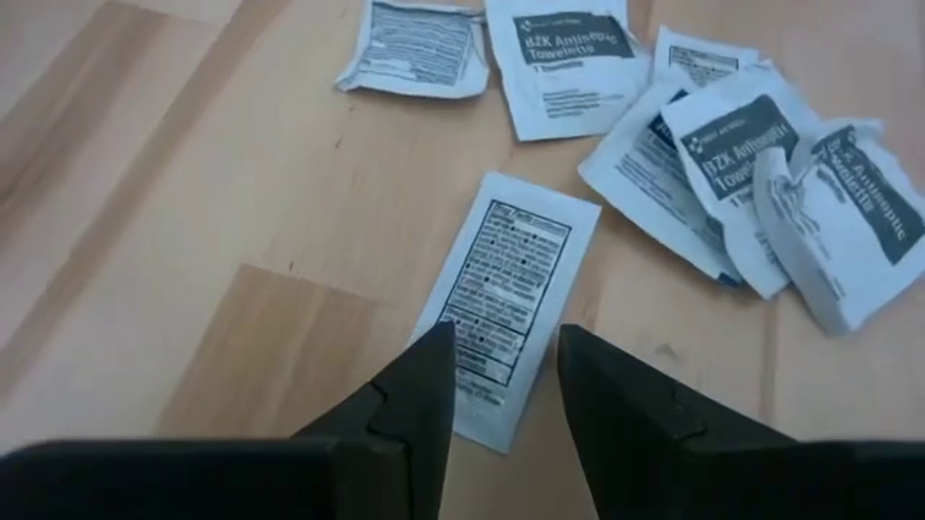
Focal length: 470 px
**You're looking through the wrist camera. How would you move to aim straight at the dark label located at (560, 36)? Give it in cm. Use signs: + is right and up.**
+1.9, +7.1

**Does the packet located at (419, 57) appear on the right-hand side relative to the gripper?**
No.

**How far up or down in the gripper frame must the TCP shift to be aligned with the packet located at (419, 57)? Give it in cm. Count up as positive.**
+6.4

